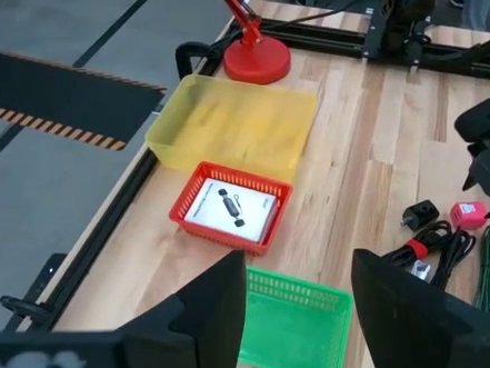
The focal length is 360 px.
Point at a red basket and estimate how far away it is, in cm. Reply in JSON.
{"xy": [209, 170], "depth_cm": 56.9}
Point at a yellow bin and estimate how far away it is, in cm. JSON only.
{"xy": [235, 123], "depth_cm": 69.4}
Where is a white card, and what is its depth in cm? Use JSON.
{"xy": [231, 209], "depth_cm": 53.5}
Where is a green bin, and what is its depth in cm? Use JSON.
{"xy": [298, 310], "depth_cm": 48.4}
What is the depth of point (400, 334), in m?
0.07
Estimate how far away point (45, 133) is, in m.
1.83
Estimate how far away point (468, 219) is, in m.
0.53
